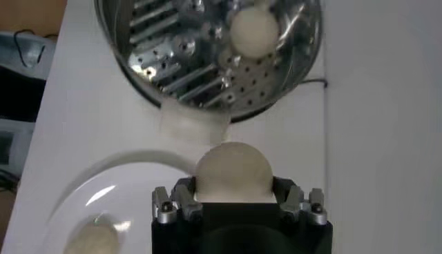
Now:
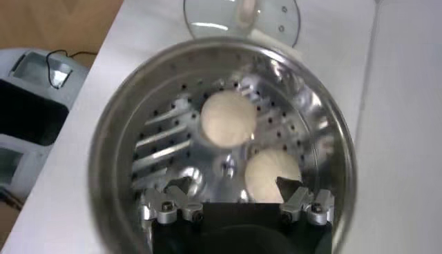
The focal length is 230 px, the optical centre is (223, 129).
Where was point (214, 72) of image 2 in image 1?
out of view
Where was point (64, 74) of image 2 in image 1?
[37, 51]
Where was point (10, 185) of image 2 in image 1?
[9, 166]
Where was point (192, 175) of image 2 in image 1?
[185, 42]
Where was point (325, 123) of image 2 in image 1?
out of view
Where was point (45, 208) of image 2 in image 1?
[56, 123]
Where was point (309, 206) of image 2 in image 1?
on the gripper
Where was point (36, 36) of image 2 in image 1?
out of view
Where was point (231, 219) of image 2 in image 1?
on the gripper
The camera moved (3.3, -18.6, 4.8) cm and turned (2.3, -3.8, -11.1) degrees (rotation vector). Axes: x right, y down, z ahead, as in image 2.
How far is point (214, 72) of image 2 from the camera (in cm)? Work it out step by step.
Match in image 1: out of view, so can't triangulate
Depth ≈ 32.9 cm
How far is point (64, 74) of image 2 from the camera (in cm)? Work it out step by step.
Match in image 1: (37, 51)
Lens distortion: small
With the camera's turn undone = (37, 51) rotated by (-2.3, 3.8, 11.1) degrees = (80, 34)
Shift in y = 34 − 74 = -40 px
Pixels from centre = 34 − 129 = -95 px
Depth = (focal length × move down − pixels from centre × move ahead) / shift = (230 × (-18.6) − (-95) × 4.8) / (-40) = (-4278 − (-456)) / (-40) = -3822 / (-40) = 95.5 cm
